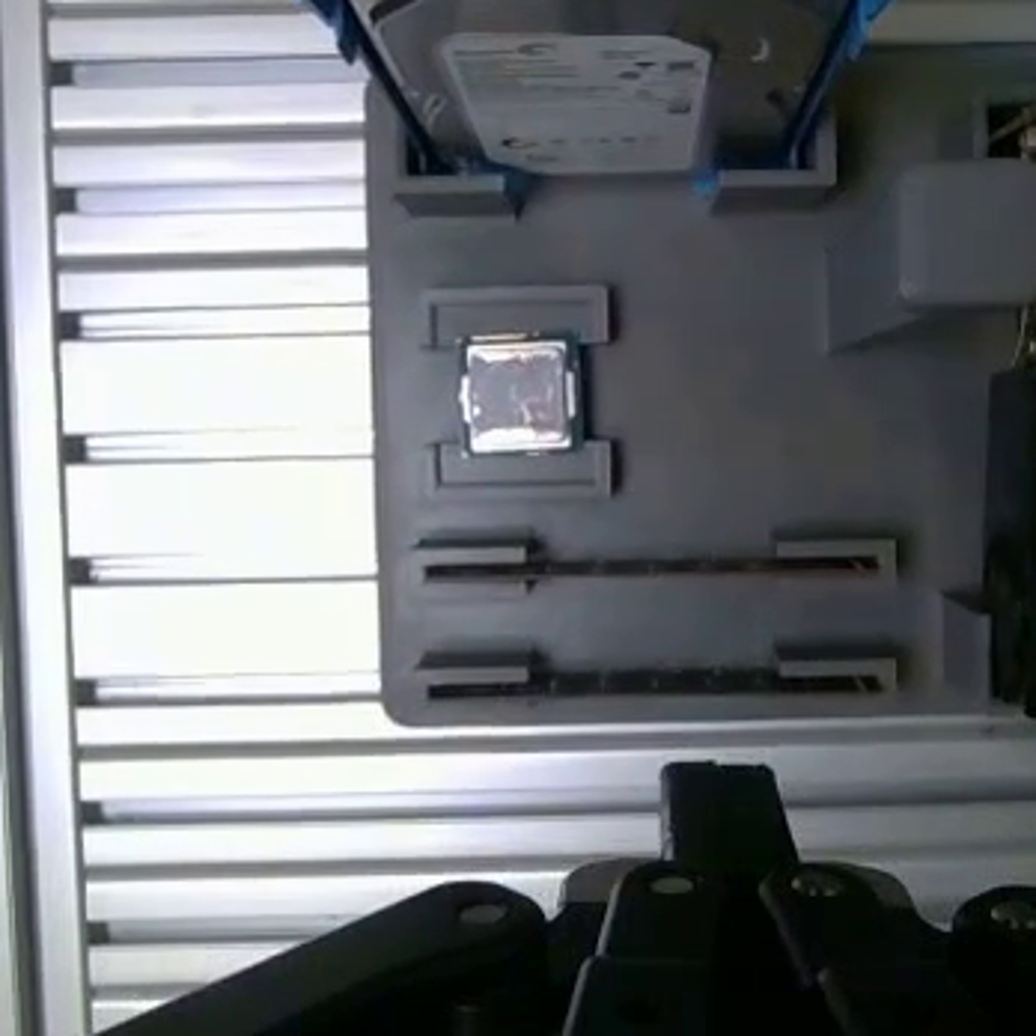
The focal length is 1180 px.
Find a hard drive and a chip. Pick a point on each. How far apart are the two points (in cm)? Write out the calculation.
Hard drive: pixel (576, 81), depth ≈ 27.1 cm
Chip: pixel (516, 397), depth ≈ 35.3 cm
Gap in the image plane ≈ 7.1 cm
Depth gap = 35.3 − 27.1 = 8.2 cm
Total distance = √(gap in the image plane² + depth gap²) = √(7.1² + 8.2²) = 10.8 cm
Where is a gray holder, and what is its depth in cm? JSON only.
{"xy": [695, 409], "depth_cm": 36.5}
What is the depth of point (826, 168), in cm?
32.7
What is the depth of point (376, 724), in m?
0.38
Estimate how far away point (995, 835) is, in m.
0.38
